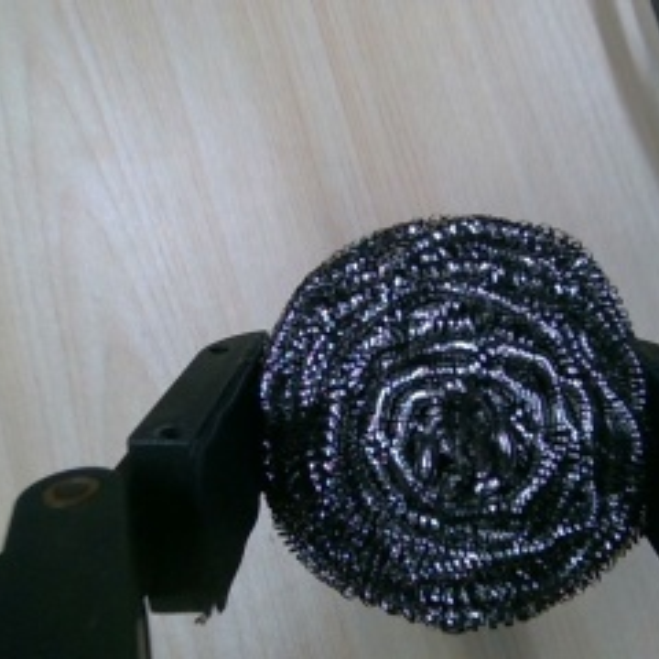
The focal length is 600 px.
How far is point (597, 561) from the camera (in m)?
0.07
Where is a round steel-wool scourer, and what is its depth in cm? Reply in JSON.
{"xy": [454, 391], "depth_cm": 6.6}
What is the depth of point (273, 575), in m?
0.16
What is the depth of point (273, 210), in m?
0.16
